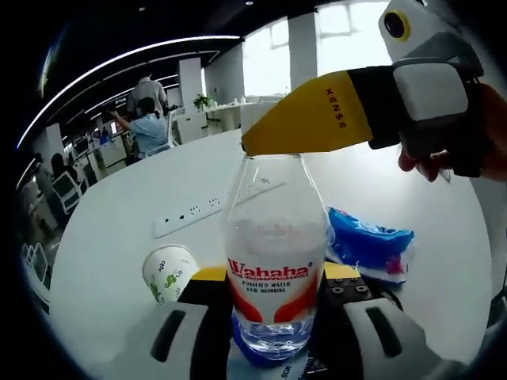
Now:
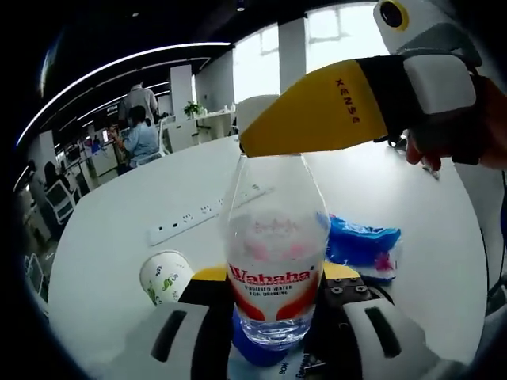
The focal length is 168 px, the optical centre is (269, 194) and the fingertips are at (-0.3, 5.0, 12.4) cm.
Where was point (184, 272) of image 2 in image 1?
[189, 268]
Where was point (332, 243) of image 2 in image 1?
[343, 243]
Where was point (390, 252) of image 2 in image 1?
[402, 255]
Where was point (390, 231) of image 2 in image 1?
[404, 233]
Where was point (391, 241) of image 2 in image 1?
[404, 243]
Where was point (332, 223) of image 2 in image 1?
[345, 222]
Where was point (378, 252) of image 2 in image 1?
[390, 255]
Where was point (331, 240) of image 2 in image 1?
[342, 239]
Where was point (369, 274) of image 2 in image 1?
[380, 277]
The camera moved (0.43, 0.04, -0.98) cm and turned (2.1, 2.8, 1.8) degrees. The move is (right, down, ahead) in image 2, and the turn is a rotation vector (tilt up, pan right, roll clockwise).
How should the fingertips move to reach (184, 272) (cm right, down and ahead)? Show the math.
Match in image 1: (189, 268)
Lens distortion: too large to triangulate
Depth by eye ≈ 13.7 cm
Right of the camera ≈ -8.4 cm
Down from the camera ≈ 7.7 cm
Offset = (right, down, depth) - fingertips = (-8.4, 7.7, 13.7) - (-0.3, 5.0, 12.4) = (-8.1, 2.7, 1.3) cm
Between the fingers? no
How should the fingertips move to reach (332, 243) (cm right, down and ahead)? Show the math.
Match in image 1: (343, 243)
Lens distortion: small
Without the rotation = (343, 243) rotated by (-2.1, -2.8, -1.8) degrees = (336, 246)
Parallax in x = 336 - 332 = 4 px, too small to triangulate
Depth by eye ≈ 19.2 cm
Right of the camera ≈ 7.7 cm
Down from the camera ≈ 6.0 cm
Offset = (right, down, depth) - fingertips = (7.7, 6.0, 19.2) - (-0.3, 5.0, 12.4) = (8.0, 1.0, 6.8) cm
Between the fingers? no
